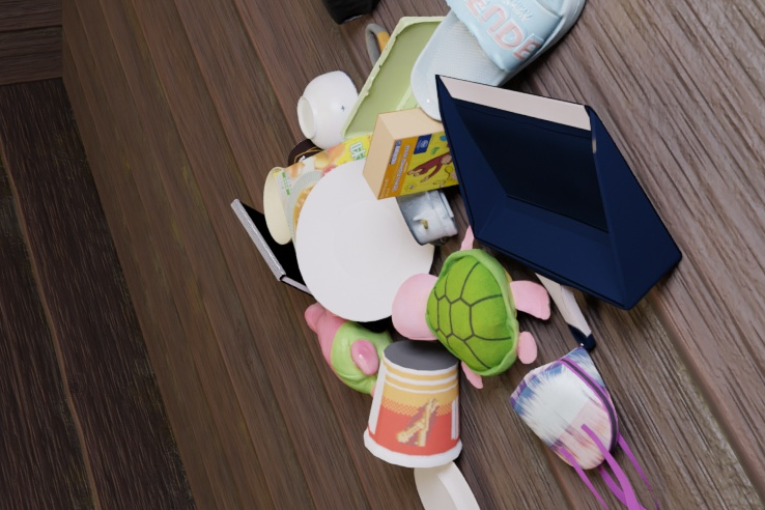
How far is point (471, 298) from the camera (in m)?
1.009
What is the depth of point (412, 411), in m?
1.135
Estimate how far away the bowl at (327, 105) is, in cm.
133.1
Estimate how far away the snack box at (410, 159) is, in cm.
101.7
